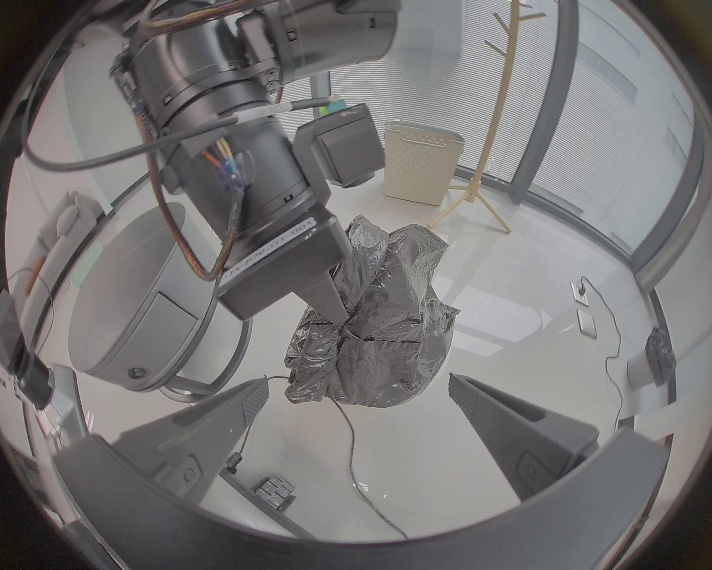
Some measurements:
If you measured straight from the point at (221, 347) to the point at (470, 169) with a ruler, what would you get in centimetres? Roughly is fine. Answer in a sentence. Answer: The vector from the point at (221, 347) to the point at (470, 169) has a length of 170 centimeters.
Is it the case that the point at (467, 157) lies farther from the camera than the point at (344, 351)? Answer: Yes.
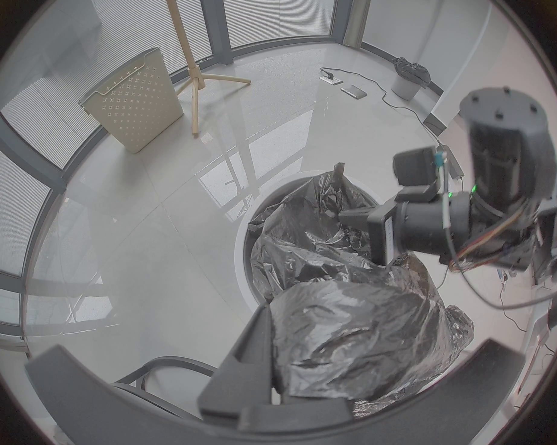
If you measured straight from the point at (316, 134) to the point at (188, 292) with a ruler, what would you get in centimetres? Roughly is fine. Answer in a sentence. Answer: The vector from the point at (316, 134) to the point at (188, 292) has a length of 70 centimeters.
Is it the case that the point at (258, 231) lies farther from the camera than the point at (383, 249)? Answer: Yes.
